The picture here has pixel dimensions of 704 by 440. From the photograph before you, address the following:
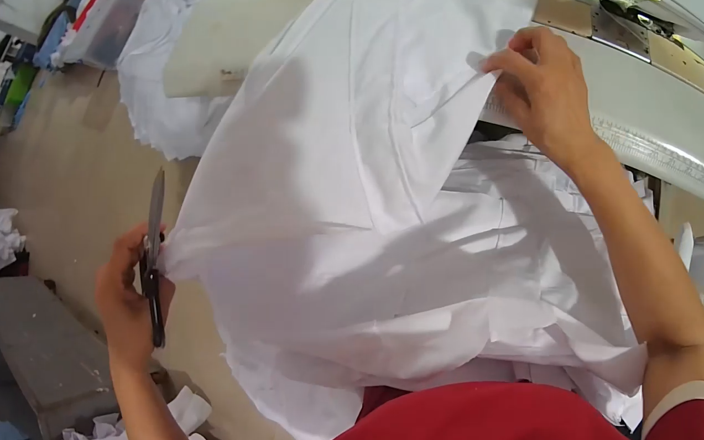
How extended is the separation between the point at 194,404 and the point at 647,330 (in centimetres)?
132.4

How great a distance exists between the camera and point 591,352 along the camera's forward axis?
20.2 centimetres

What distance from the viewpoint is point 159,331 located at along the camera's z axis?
9.12 inches

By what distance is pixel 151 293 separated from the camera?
0.225 m

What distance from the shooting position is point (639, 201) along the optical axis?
217 millimetres

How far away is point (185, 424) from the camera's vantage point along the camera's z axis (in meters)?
0.943

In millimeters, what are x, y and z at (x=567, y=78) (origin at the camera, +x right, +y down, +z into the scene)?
(174, -129, 230)

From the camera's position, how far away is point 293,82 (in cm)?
28.5

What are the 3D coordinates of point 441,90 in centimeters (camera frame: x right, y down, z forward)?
(8.1, -12.7, 30.5)

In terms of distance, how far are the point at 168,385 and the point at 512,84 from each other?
1.541 m

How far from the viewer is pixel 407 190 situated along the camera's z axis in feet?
1.001

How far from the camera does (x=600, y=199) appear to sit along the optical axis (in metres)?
0.230

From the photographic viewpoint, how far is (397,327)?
0.287 meters

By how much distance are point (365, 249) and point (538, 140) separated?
0.235 m

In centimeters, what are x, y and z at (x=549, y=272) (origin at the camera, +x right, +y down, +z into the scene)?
(19.5, 4.7, 29.6)

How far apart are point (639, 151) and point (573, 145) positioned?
0.351 feet

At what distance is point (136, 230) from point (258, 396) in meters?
0.437
